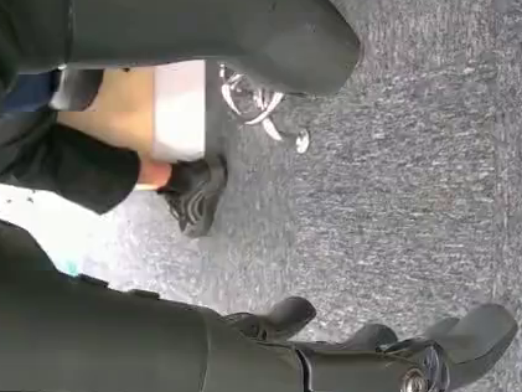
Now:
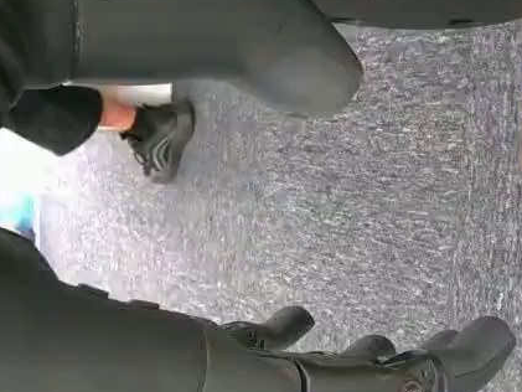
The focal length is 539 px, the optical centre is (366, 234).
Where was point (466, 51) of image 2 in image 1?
[492, 80]
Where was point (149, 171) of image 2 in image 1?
[184, 226]
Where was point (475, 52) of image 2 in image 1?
[501, 80]
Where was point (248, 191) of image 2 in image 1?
[281, 238]
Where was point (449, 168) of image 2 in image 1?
[482, 197]
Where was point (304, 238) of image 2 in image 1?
[338, 281]
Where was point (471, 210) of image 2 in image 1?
[508, 238]
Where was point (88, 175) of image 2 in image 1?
[128, 235]
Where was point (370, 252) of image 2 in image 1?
[406, 290]
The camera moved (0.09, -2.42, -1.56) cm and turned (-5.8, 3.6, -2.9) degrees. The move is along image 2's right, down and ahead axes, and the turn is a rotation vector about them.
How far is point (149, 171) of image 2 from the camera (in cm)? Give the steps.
Same point in image 1: (184, 226)
Lens distortion: small
Without the rotation = (184, 226) rotated by (5.8, -3.6, 2.9) degrees = (146, 160)
Disparity in y = 160 − 171 = -11 px
Pixels from centre = 160 − 234 = -74 px
Depth = (focal length × move down − pixels from centre × move ahead) ÷ disparity = (539 × (-2.42) − (-74) × (-1.56)) ÷ (-11) = (-1304.38 − 115.44) ÷ (-11) = -1419.82 ÷ (-11) = 129.1 cm
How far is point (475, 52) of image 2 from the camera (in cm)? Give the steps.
Same point in image 1: (501, 80)
Lens distortion: small
Without the rotation = (501, 80) rotated by (5.8, -3.6, 2.9) degrees = (479, 28)
Disparity in y = 28 − 52 = -24 px
Pixels from centre = 28 − 234 = -206 px
Depth = (focal length × move down − pixels from centre × move ahead) ÷ disparity = (539 × (-2.42) − (-206) × (-1.56)) ÷ (-24) = (-1304.38 − 321.36) ÷ (-24) = -1625.74 ÷ (-24) = 67.7 cm
